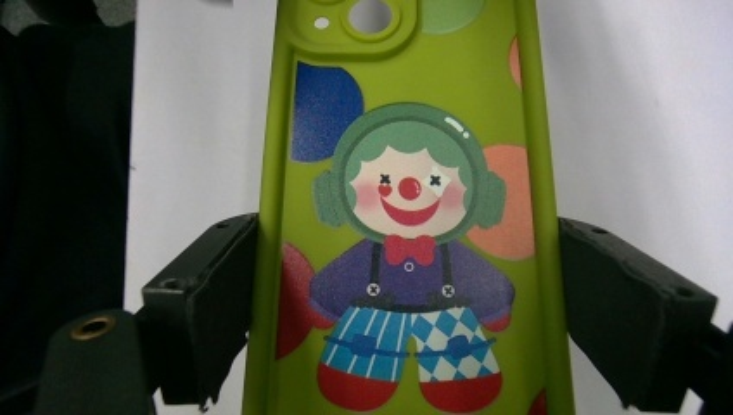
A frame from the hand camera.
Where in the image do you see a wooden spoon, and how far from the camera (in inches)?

No wooden spoon in view, so I can't say.

How far is the point at (19, 351) located from the green clown phone case seen at (415, 215)? A rough figure will do.

approx. 10 in

How far into the scene is the point at (277, 284), counting from the camera? A rough figure will do.

approx. 3 in

distance camera the point at (417, 256)
A rough figure will do.

approx. 3 in

